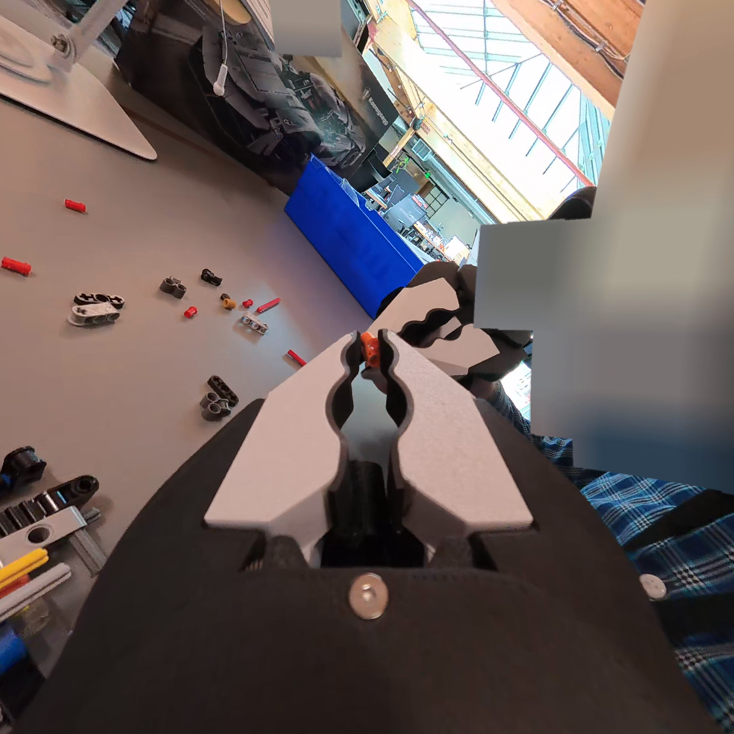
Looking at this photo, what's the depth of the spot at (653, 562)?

176mm

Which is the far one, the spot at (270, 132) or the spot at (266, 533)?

The spot at (270, 132)

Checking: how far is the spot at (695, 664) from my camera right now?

128mm

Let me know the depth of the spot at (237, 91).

511mm

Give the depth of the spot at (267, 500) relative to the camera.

67mm

